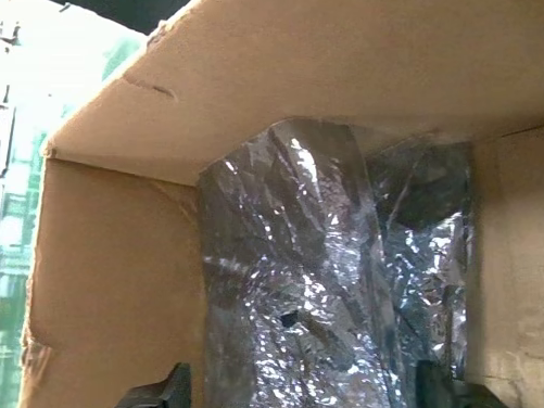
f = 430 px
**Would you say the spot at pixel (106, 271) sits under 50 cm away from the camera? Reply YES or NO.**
YES

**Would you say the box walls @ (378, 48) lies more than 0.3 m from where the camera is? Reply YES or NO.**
NO

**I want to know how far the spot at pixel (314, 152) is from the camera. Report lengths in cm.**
About 19.2 cm.

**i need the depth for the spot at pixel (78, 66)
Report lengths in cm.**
Looks like 396.0 cm.

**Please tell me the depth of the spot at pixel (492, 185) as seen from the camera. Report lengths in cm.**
Maybe 20.5 cm.

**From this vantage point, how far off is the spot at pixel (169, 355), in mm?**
About 263 mm.

